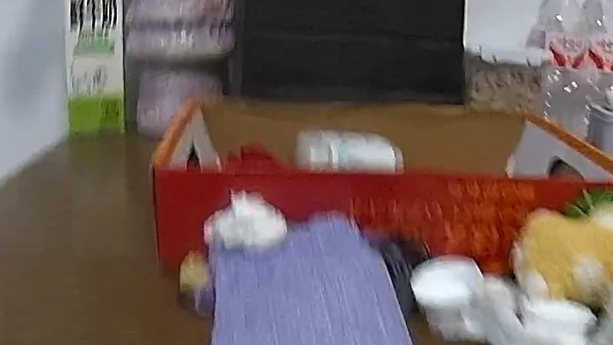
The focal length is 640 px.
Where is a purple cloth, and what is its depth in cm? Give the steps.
Pixel: (308, 336)
Edge pixels: (213, 328), (400, 308)
Span in the image = √((400 - 213)² + (328 - 308)²) = 188 px
Actual span ≈ 9.5 cm
Depth = focal length × actual span / span in the image = 640 × 9.5 / 188 = 32.3 cm
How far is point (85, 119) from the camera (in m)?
0.749
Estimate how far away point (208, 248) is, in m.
0.376
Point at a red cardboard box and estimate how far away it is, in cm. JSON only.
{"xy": [465, 193], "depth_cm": 39.4}
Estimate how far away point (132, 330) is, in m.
0.342
